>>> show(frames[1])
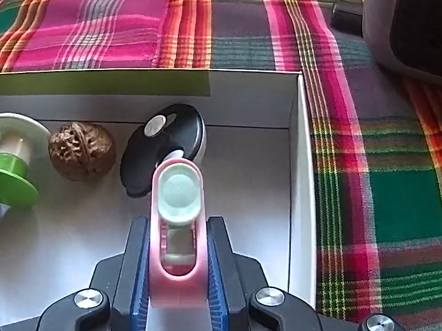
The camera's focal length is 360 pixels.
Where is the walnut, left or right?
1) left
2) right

1

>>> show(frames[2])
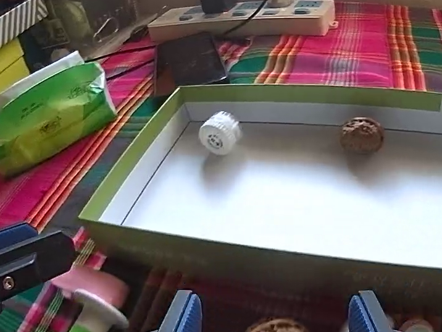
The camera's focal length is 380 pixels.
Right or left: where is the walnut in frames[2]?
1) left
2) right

2

